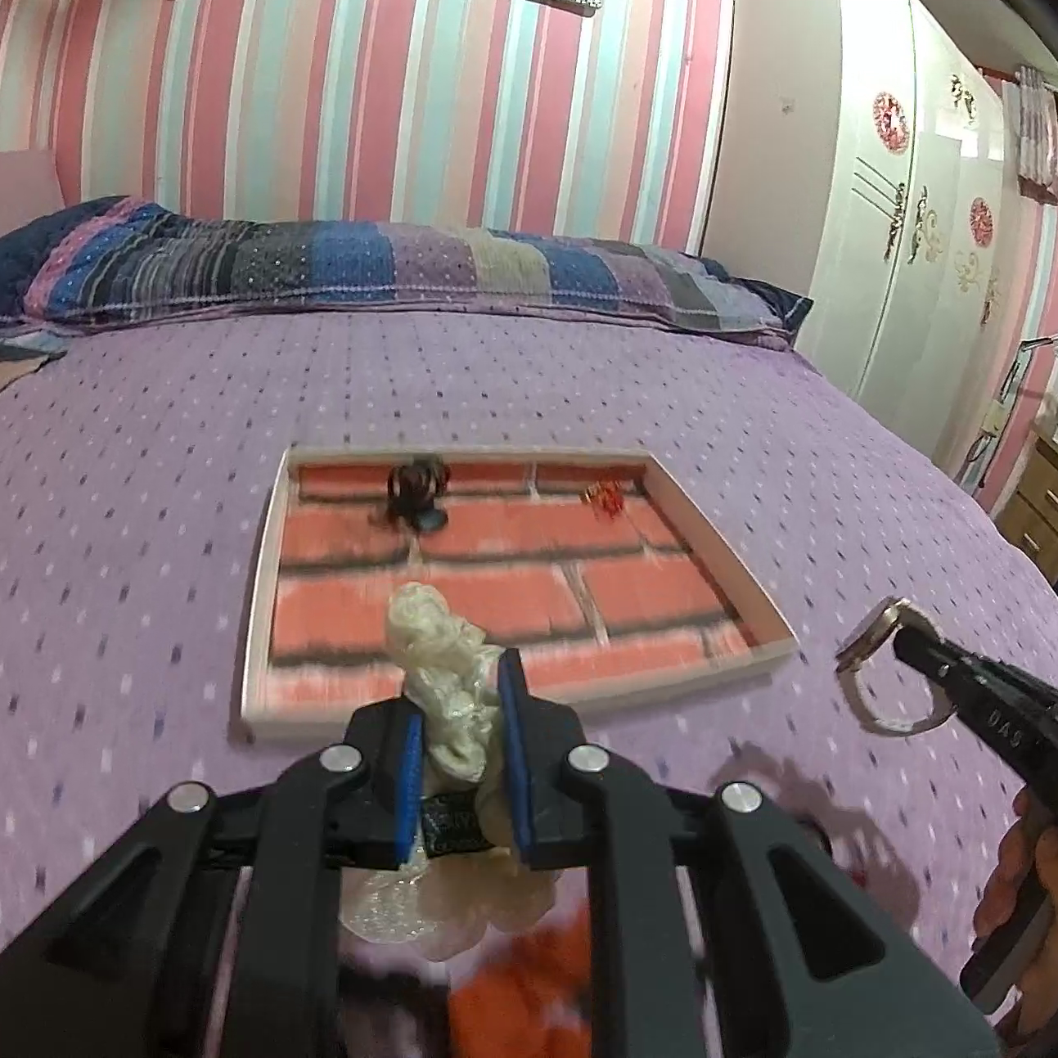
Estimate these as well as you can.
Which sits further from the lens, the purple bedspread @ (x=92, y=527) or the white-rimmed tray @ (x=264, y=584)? The purple bedspread is the more distant one.
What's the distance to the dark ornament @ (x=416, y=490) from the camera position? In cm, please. Looks like 37.1 centimeters.
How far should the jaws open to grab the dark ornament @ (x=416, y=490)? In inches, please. Probably around 1.7 inches.
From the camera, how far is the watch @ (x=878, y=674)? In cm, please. Close to 29.2 centimeters.
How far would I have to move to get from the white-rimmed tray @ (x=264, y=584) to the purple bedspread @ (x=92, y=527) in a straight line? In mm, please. Just about 198 millimeters.
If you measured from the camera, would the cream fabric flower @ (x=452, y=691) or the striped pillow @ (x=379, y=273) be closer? The cream fabric flower is closer to the camera.
